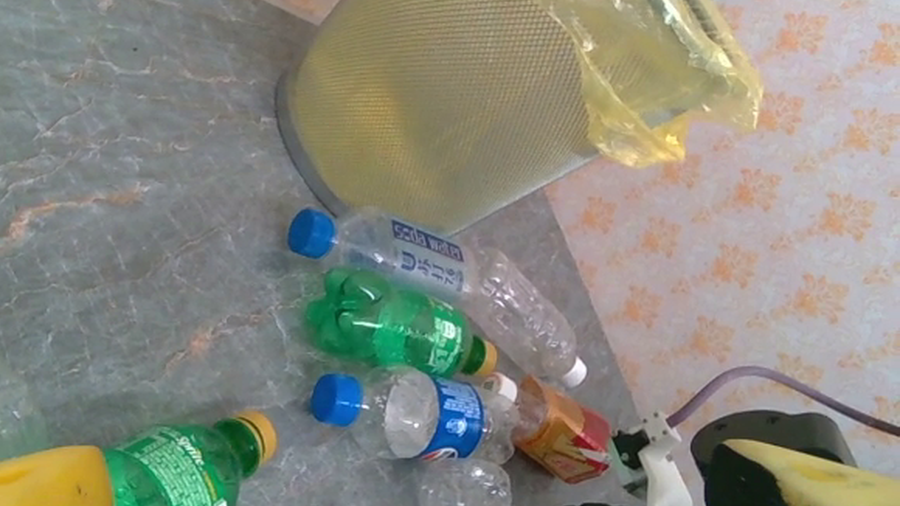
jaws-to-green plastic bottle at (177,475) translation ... 9.3 cm to the left; 12.2 cm down; 11.5 cm forward
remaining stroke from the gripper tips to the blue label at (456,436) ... 23.7 cm
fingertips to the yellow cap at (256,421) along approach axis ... 18.3 cm
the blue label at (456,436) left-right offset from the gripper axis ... 3.5 cm to the right
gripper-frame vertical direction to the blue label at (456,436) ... down
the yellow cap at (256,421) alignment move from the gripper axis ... 7.9 cm to the left; 15.4 cm down
